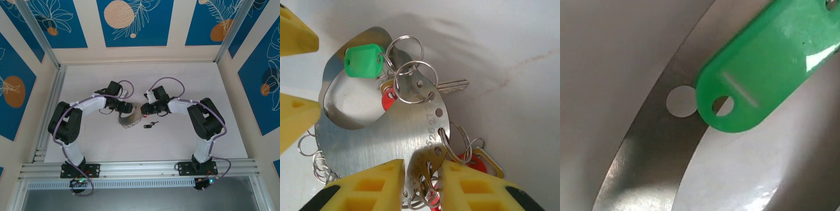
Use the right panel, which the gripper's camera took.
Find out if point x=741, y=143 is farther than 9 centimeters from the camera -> yes
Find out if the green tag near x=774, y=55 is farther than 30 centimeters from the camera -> no
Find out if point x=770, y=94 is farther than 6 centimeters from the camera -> yes
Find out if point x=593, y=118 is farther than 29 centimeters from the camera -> no
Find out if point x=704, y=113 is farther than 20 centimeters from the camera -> no
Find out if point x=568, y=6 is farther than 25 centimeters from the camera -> no
